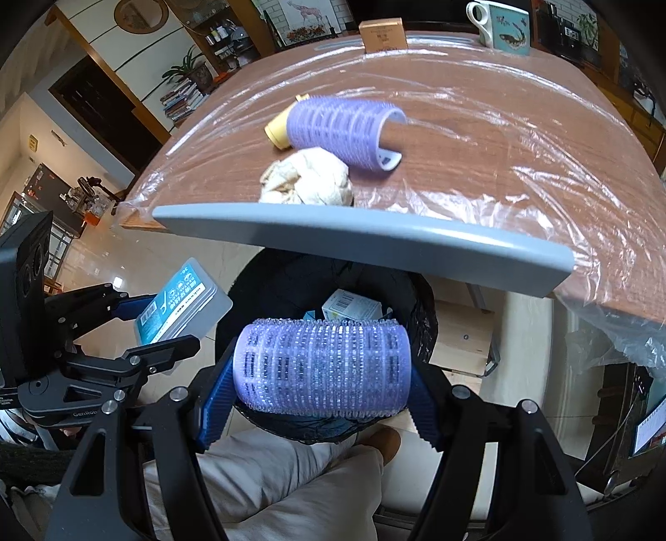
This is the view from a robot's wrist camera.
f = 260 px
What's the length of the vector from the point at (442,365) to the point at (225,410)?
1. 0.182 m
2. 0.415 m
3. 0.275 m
2

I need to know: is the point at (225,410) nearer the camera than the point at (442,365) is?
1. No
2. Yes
2

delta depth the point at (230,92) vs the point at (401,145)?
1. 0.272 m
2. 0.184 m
2

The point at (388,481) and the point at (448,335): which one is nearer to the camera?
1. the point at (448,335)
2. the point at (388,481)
1

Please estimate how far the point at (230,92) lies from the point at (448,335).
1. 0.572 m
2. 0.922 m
1

